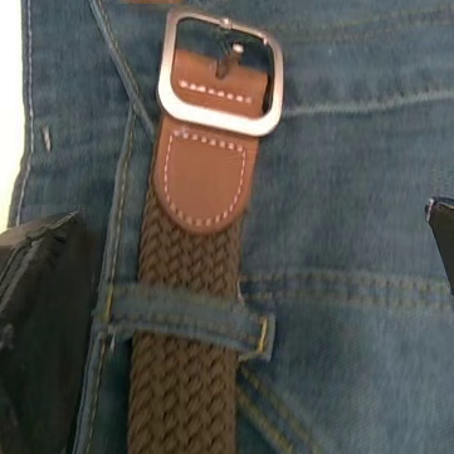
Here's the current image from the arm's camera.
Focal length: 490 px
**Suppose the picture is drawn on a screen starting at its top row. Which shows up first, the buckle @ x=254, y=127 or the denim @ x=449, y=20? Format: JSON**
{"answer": "the denim"}

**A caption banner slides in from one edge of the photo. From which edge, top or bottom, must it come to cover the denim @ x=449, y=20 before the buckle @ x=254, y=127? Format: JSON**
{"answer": "top"}

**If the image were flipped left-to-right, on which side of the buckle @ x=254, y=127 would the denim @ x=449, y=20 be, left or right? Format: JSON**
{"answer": "left"}

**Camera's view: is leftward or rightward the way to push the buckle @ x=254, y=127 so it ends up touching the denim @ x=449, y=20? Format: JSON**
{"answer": "rightward"}

